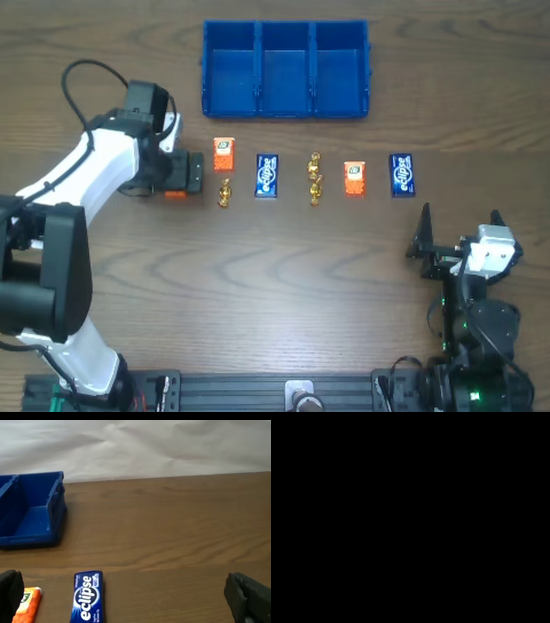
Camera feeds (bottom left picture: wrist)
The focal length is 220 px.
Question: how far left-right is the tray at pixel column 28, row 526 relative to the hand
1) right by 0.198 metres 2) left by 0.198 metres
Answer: 2

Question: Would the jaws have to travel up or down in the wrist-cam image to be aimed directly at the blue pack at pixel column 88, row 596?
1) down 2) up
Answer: 1

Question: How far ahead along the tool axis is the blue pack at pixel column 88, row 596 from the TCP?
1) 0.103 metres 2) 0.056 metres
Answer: 1

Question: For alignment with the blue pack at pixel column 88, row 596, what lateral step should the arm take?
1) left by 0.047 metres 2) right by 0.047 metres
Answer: 1

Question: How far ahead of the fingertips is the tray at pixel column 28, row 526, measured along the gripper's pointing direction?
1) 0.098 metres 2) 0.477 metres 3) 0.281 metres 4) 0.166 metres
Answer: 3

